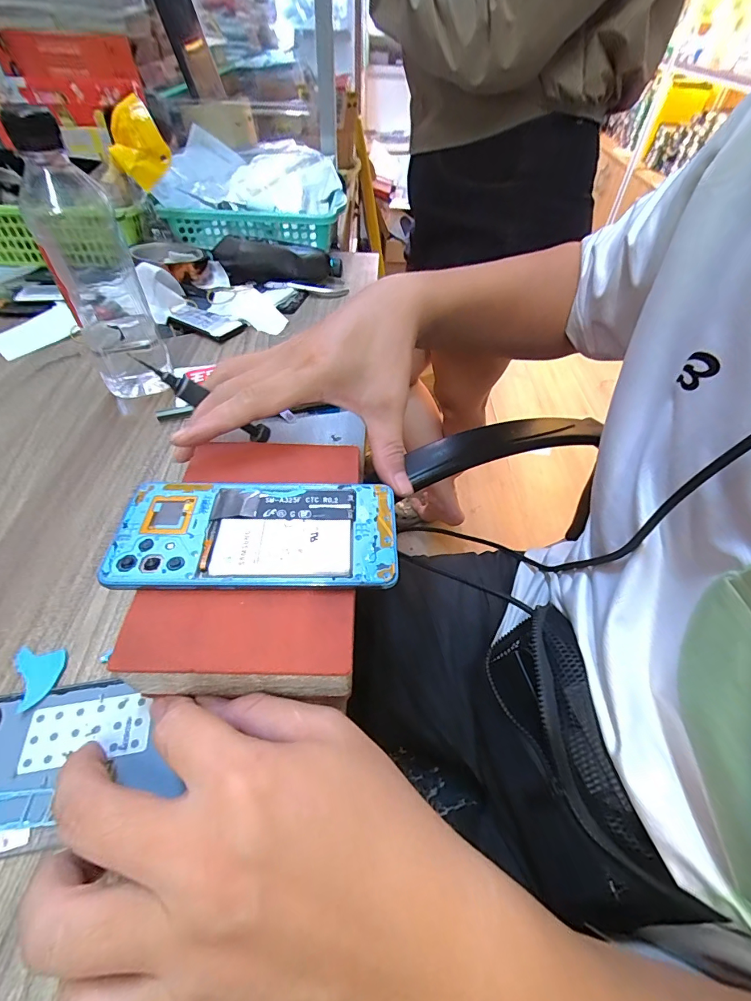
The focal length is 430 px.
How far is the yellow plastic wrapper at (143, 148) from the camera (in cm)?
46.4
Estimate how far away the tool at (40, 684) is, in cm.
23.6
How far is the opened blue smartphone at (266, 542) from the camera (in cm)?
24.9
